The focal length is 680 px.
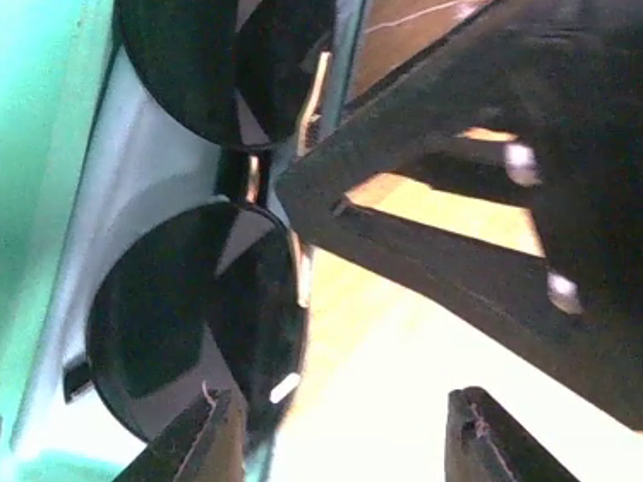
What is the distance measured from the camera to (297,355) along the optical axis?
0.170 metres

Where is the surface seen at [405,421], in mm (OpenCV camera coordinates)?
(23, 49, 189)

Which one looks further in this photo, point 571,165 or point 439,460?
point 439,460

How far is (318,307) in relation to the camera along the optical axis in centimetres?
18.5

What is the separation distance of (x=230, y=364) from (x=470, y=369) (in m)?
0.068

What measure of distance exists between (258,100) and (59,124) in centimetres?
4.6

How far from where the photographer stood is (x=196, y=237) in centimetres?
16.7

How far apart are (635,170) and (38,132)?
0.119 m

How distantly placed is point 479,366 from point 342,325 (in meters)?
0.041

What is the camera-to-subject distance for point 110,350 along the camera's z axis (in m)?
0.168

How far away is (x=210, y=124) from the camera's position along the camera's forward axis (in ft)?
0.533

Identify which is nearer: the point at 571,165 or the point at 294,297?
the point at 571,165

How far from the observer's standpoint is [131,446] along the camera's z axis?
6.96 inches

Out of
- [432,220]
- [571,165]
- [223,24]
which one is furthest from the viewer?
[432,220]

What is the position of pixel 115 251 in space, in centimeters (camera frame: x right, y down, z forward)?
(-5.2, 0.2, 17.2)

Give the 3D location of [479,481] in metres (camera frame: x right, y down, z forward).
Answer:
(0.018, 0.027, 0.079)

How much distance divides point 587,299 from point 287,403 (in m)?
0.099

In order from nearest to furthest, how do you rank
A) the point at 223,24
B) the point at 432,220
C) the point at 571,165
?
the point at 571,165 < the point at 223,24 < the point at 432,220

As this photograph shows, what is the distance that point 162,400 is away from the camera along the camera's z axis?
17.0 cm

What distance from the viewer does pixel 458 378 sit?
0.190 m

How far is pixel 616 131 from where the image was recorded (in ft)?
0.238

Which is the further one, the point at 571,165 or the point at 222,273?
the point at 222,273

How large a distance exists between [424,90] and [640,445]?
154 millimetres
